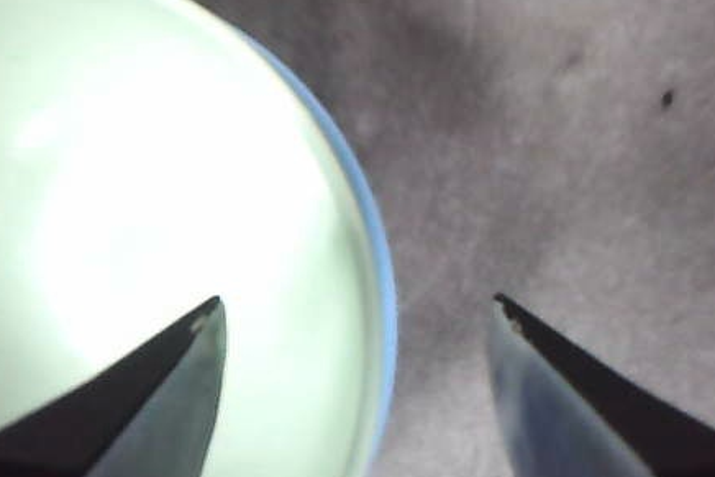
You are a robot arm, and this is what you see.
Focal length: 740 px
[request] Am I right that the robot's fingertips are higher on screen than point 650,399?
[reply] Yes.
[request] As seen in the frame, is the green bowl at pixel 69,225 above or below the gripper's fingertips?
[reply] The green bowl at pixel 69,225 appears above the gripper's fingertips in the frame.
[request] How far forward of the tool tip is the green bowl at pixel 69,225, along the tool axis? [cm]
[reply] I'd say 6.2 cm.
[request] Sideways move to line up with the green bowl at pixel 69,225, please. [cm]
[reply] I'd say 7.6 cm left.
